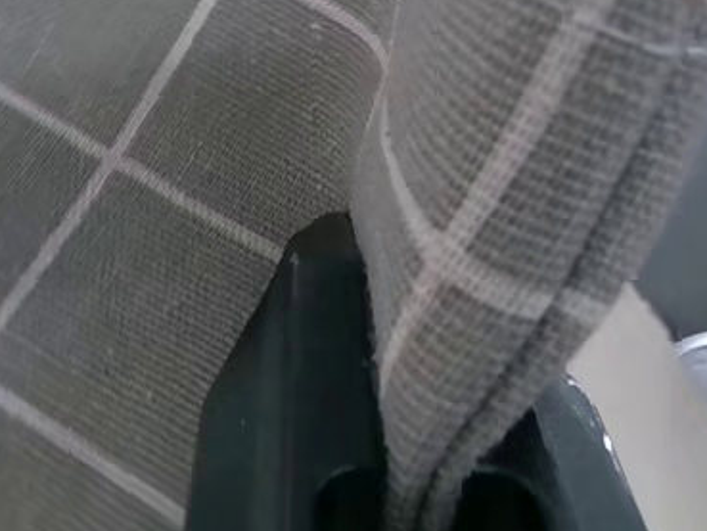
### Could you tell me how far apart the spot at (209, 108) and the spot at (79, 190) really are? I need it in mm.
19 millimeters

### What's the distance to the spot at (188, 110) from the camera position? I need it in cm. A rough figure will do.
9 centimeters

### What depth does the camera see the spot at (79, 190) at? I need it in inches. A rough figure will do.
4 inches

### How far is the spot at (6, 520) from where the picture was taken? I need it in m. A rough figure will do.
0.09 meters

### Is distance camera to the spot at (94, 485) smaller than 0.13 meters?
yes

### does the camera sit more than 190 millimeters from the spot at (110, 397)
no

